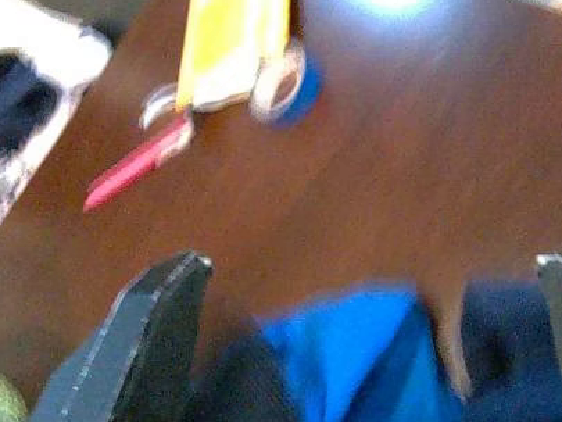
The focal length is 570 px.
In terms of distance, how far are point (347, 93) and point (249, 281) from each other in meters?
0.150

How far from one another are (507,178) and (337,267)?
0.116 meters

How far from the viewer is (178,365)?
0.306ft

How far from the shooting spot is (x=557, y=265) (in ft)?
0.343

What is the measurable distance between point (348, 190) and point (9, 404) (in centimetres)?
31.2

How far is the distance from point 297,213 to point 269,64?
0.462 ft

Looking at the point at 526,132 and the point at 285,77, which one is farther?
the point at 285,77

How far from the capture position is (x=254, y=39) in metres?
0.499

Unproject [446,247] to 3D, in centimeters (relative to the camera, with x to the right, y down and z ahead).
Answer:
(8.9, 2.0, 30.0)

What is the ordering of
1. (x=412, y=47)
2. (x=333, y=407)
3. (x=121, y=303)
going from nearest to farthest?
(x=121, y=303), (x=333, y=407), (x=412, y=47)

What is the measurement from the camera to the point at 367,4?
417mm

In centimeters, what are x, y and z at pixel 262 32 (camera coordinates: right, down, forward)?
(-1.5, -15.4, 49.2)

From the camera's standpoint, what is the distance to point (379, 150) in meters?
0.360

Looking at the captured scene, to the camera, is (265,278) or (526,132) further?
(265,278)

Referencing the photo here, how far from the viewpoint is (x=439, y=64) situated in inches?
13.69

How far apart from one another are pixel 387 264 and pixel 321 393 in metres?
0.092

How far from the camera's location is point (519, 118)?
0.294 metres

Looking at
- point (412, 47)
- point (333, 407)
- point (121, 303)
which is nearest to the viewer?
point (121, 303)

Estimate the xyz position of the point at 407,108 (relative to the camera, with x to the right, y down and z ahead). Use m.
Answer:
(0.080, -0.065, 0.355)

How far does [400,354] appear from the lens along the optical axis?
0.264 metres

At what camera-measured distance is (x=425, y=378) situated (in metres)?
0.256

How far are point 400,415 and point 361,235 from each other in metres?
0.123
